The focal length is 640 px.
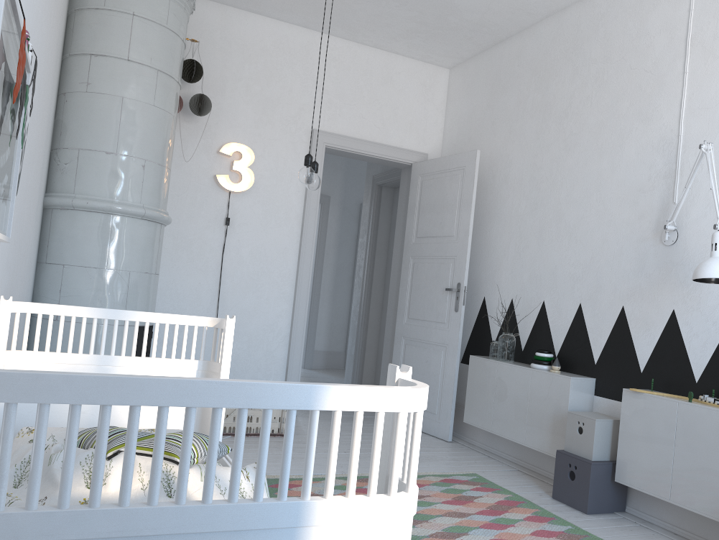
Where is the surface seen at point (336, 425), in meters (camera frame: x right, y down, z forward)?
(-0.03, 0.20, 0.81)

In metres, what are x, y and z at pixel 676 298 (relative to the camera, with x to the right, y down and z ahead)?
(1.55, 0.14, 3.11)

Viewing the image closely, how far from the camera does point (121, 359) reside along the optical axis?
2.00 metres

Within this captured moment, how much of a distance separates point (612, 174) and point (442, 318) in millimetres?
1593

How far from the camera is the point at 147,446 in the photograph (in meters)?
1.49

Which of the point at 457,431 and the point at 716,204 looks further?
the point at 457,431

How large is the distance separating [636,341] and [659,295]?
0.88 ft

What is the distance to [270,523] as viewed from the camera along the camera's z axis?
77cm

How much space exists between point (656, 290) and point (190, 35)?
3457mm

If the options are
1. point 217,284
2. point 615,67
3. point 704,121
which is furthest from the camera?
point 217,284

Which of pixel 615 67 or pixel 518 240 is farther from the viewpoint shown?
pixel 518 240

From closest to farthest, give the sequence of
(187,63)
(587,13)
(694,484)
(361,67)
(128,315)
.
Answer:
(128,315) → (694,484) → (587,13) → (187,63) → (361,67)

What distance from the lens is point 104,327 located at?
1.99 m

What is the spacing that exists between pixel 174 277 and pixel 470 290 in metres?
2.14

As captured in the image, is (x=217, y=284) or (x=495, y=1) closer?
(x=495, y=1)

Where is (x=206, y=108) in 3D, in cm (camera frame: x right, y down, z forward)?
(-102, -107, 427)

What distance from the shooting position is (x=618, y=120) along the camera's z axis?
141 inches

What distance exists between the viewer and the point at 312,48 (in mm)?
4872

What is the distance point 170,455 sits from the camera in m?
1.46

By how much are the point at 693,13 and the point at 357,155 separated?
255 cm

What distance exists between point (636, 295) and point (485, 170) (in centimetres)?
172

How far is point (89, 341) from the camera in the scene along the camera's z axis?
3605 millimetres

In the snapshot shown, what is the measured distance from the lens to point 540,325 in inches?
157
